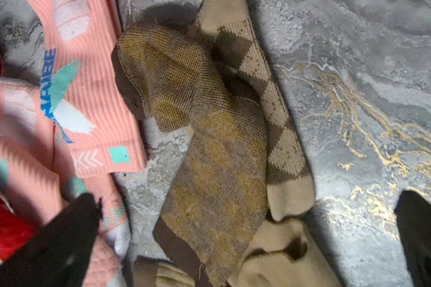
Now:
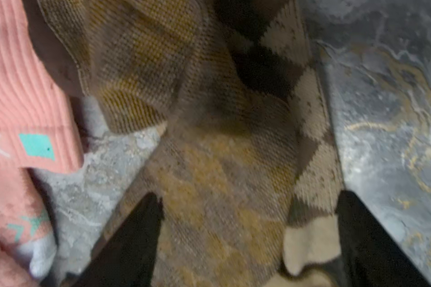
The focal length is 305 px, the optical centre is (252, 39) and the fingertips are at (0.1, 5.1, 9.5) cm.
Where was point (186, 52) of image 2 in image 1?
[196, 77]
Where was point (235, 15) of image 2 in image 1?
[225, 55]
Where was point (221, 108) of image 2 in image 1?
[216, 105]
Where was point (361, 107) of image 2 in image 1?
[307, 104]
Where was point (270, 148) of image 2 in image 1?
[247, 128]
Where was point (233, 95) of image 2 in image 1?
[222, 97]
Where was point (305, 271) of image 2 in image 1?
[285, 219]
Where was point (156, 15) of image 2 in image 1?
[180, 59]
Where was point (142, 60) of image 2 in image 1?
[174, 84]
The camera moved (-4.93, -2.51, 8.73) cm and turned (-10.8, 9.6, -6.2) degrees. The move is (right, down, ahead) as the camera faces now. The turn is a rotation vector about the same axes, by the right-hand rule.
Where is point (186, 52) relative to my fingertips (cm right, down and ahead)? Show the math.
Same point in image 1: (196, 77)
Lens distortion: small
With the camera's turn undone = (196, 77) rotated by (10.8, -9.6, 6.2) degrees = (140, 10)
Parallax in x = 140 - 186 = -46 px
Pixels from centre = 140 - 252 = -112 px
Depth = (focal length * move right - pixels from centre * move ahead) / parallax = (305 * (-4.93) - (-112) * 8.73) / (-46) = (-1503.65 - (-977.76)) / (-46) = -525.89 / (-46) = 11.4 cm
Right of the camera = (x - centre x) * depth / focal length = (186 - 252) * 11.4 / 305 = -2.5 cm
Down from the camera = (y - centre y) * depth / focal length = (52 - 39) * 11.4 / 305 = 0.5 cm
From the fingertips = (right, down, depth) - fingertips = (-2.5, 0.5, 11.4) - (0.1, 5.1, 9.5) = (-2.6, -4.6, 1.9) cm
Between the fingers? no
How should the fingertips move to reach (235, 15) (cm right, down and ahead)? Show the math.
Same point in image 1: (225, 55)
Lens distortion: small
With the camera's turn undone = (225, 55) rotated by (10.8, -9.6, 6.2) degrees = (173, -9)
Parallax in x = 173 - 235 = -62 px
Pixels from centre = 173 - 252 = -79 px
Depth = (focal length * move right - pixels from centre * move ahead) / parallax = (305 * (-4.93) - (-79) * 8.73) / (-62) = (-1503.65 - (-689.67)) / (-62) = -813.98 / (-62) = 13.1 cm
Right of the camera = (x - centre x) * depth / focal length = (235 - 252) * 13.1 / 305 = -0.7 cm
Down from the camera = (y - centre y) * depth / focal length = (15 - 39) * 13.1 / 305 = -1.0 cm
From the fingertips = (right, down, depth) - fingertips = (-0.7, -1.0, 13.1) - (0.1, 5.1, 9.5) = (-0.8, -6.1, 3.6) cm
Between the fingers? no
